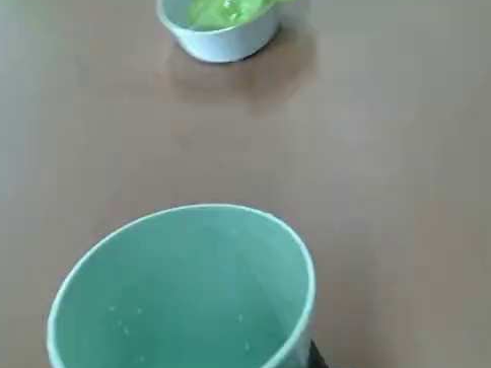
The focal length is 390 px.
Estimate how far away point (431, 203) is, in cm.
26.9
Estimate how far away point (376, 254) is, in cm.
26.1
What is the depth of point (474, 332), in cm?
22.7
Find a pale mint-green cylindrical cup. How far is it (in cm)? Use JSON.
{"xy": [178, 338], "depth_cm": 15.2}
